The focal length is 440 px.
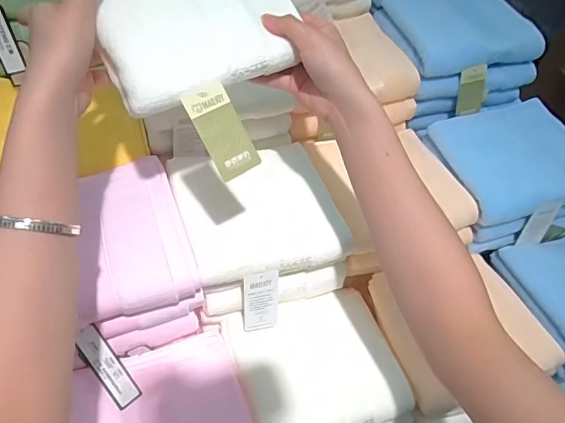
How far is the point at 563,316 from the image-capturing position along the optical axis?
0.57 meters

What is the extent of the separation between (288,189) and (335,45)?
0.19 meters

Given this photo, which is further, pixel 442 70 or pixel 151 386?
pixel 442 70

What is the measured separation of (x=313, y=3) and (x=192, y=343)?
19.54 inches

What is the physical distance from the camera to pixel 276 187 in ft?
1.74

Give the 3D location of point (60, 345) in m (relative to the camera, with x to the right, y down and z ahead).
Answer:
(-0.143, 0.086, 0.278)

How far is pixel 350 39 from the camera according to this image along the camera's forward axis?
0.67 meters

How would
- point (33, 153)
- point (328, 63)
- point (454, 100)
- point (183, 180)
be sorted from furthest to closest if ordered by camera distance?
1. point (454, 100)
2. point (183, 180)
3. point (328, 63)
4. point (33, 153)

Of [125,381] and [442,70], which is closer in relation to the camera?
[125,381]

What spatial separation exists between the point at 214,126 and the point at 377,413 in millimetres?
357

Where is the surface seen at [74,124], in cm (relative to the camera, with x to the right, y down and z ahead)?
(-14.8, -6.2, 30.8)

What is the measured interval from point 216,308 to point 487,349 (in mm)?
321

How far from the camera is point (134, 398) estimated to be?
45.0 centimetres

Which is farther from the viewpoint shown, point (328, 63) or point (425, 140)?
point (425, 140)

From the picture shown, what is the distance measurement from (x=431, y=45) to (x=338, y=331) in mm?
404

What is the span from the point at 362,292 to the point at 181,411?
261mm

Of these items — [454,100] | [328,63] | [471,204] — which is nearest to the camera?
[328,63]

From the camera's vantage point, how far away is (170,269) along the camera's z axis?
430 millimetres

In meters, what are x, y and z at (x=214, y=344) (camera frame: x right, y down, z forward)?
(-0.079, 0.153, 0.505)

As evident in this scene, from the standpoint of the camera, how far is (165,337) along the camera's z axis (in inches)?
18.85

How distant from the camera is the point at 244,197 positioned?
1.676 ft

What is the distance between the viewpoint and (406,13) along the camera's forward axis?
2.207ft

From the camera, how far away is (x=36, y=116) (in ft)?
0.93
